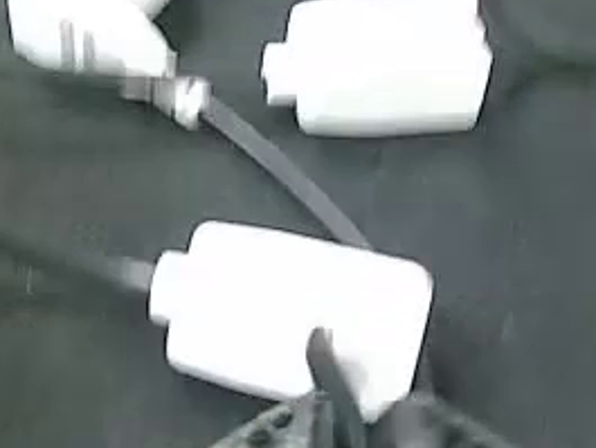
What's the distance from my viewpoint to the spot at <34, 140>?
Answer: Approximately 261 mm.
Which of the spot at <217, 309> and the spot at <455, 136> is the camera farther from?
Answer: The spot at <455, 136> is the farther one.
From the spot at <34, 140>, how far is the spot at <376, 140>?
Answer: approx 84 mm
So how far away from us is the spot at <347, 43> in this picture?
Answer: Estimated at 255 mm.
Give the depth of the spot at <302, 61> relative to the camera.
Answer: 254 mm from the camera.
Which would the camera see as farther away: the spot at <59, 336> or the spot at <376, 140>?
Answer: the spot at <376, 140>
